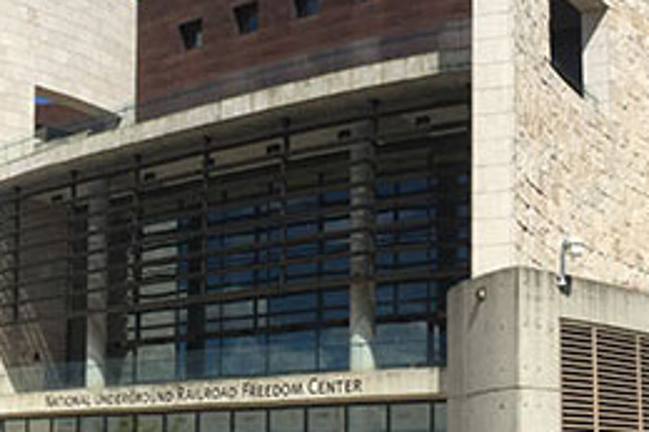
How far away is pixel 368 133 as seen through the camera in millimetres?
36601

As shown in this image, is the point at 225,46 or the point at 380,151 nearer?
the point at 380,151

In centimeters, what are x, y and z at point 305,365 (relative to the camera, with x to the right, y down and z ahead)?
(-51, 394, 3518)

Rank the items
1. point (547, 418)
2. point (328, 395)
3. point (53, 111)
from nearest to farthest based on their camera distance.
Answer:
1. point (547, 418)
2. point (328, 395)
3. point (53, 111)

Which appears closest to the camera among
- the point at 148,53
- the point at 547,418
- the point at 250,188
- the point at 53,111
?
the point at 547,418

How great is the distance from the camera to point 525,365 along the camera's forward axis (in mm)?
16097

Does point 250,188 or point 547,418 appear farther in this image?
point 250,188

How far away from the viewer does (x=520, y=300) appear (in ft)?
53.3

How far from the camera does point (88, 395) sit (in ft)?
135

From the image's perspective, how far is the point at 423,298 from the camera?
39709 millimetres

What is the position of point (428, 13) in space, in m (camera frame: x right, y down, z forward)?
(3.10, -6.09, 40.12)

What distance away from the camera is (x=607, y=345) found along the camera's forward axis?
56.2 feet

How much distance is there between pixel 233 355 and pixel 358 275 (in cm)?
447

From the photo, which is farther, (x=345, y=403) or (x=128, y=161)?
(x=128, y=161)

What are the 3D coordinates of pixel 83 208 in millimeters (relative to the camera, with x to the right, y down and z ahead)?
(-8547, -260, 46600)

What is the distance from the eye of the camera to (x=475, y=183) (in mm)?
30477

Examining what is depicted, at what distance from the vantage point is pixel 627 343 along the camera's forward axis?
1746 cm

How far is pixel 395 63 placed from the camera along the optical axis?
34562mm

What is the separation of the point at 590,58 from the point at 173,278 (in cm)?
1376

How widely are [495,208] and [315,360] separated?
7.43 meters

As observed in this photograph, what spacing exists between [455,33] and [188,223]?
47.6 feet

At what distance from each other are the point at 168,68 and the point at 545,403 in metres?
35.0

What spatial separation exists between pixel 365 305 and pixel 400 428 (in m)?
3.66
